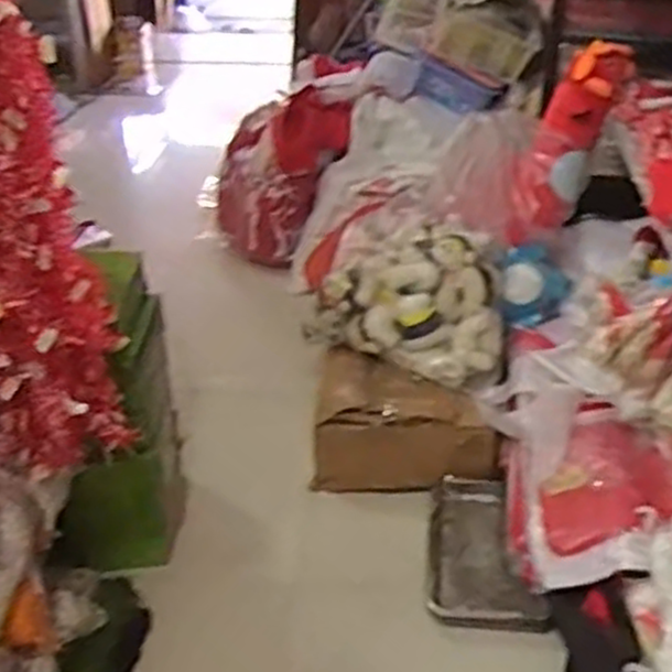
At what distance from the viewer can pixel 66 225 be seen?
1.30m

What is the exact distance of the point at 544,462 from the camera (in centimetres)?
170.8

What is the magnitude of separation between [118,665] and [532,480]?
0.84 metres

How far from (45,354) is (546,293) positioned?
115.5 cm

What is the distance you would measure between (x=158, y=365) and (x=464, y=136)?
911mm

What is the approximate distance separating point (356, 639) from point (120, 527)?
0.51 meters

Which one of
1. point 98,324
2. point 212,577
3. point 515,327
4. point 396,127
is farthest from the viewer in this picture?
point 396,127

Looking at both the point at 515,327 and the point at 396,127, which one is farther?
the point at 396,127

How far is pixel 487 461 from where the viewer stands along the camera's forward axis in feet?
6.15

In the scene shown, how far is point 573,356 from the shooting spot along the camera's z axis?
5.926 feet

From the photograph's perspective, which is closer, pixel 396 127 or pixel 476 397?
pixel 476 397

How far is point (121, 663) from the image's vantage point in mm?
1618

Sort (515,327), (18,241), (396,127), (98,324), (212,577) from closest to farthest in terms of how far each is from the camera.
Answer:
(18,241) → (98,324) → (212,577) → (515,327) → (396,127)

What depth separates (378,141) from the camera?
2.54m

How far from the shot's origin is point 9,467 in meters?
1.48

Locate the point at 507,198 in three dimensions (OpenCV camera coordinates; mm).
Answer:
(419, -335, 1995)

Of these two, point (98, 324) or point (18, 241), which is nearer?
point (18, 241)

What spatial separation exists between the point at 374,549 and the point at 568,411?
48.8 centimetres

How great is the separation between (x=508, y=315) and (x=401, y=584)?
26.04 inches

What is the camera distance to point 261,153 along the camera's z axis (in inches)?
101.05

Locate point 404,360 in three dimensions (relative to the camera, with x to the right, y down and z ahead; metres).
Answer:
(0.160, 0.053, 1.928)

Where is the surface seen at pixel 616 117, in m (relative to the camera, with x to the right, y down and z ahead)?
(0.679, -0.527, 1.938)

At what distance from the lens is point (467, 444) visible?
186.6 cm
